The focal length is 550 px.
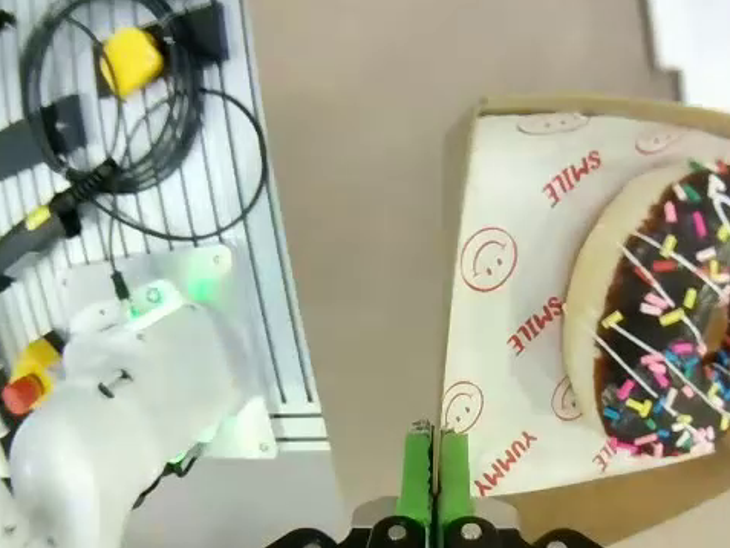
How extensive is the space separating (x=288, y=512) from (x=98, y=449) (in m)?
1.324

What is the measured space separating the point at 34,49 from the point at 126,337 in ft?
1.087

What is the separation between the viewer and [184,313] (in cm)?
52.1

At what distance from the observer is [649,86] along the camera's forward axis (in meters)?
0.290

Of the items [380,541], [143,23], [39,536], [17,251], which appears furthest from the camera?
[17,251]

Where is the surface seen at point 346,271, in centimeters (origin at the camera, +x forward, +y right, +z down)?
(36.4, -1.2, -0.2)

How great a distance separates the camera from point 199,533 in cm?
165.4

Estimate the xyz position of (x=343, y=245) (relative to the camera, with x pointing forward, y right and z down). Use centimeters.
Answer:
(35.9, -1.4, -1.8)

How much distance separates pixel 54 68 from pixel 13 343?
1.165 ft

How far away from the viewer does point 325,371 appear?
0.387m

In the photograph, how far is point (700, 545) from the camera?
373mm

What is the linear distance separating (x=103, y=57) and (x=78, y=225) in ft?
0.580

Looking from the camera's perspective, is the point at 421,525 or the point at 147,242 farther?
the point at 147,242

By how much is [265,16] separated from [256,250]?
0.258 metres

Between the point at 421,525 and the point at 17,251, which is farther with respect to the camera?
the point at 17,251

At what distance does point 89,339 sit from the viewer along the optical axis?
1.679 ft

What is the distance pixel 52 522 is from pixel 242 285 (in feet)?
0.982

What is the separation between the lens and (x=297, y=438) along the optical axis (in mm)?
593

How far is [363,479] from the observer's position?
0.408 meters

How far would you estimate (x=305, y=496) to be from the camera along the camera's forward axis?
4.965ft

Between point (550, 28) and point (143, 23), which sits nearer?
point (550, 28)

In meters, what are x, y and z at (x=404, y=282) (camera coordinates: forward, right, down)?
(0.358, 0.026, 0.005)

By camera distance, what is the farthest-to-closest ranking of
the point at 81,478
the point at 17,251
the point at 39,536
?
the point at 17,251, the point at 81,478, the point at 39,536
